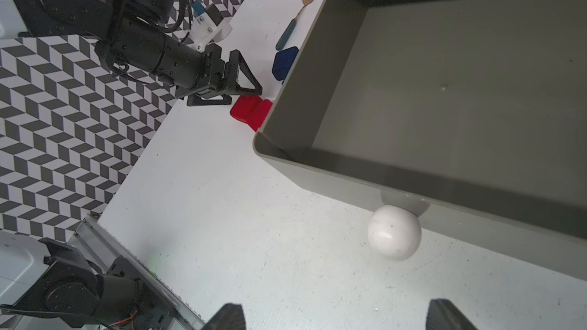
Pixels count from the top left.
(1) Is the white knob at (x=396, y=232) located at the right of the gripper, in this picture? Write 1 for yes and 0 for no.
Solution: 1
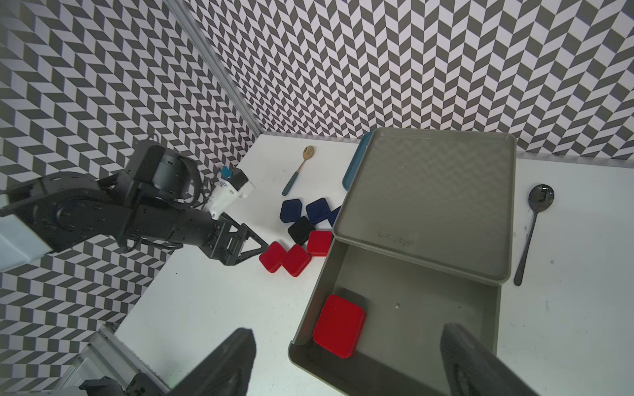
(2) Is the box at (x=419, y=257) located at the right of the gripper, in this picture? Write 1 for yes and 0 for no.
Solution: 1
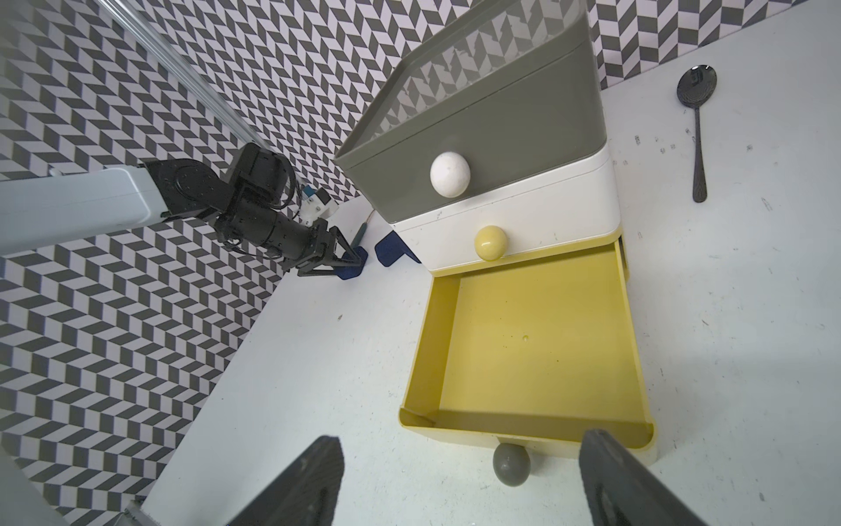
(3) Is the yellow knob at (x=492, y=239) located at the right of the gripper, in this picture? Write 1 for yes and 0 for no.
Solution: 1
